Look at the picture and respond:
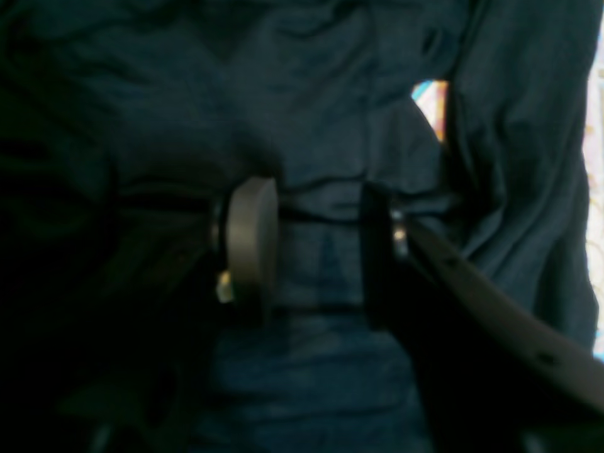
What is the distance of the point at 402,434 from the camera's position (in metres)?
0.166

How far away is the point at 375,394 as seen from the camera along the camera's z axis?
16.1 cm

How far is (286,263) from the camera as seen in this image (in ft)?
0.526

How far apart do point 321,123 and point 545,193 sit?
0.139 metres

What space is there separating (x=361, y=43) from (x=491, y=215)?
111 millimetres

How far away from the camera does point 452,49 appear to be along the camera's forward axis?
19.9cm

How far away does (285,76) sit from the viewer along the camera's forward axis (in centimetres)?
16.0

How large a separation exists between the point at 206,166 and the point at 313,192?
4.9 centimetres

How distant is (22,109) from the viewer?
14.3 centimetres

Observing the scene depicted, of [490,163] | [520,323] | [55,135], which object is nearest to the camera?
[520,323]

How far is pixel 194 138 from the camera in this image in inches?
6.04

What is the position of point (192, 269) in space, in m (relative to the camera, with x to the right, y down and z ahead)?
(-0.025, 0.010, 0.079)

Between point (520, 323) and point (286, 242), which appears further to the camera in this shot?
point (286, 242)

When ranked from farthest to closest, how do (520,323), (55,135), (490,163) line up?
(490,163)
(55,135)
(520,323)

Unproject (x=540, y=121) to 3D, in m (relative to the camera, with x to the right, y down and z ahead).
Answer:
(0.144, -0.064, 0.204)

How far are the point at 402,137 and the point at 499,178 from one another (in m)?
0.060

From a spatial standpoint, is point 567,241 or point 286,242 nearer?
point 286,242

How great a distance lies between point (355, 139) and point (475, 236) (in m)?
0.080

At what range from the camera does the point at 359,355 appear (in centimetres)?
16.2

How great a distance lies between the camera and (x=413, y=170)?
17.6 cm

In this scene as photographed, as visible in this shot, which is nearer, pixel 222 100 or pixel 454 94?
pixel 222 100

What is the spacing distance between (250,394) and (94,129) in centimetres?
13.2

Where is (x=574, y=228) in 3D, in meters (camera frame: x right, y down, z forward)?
(0.170, 0.001, 0.210)
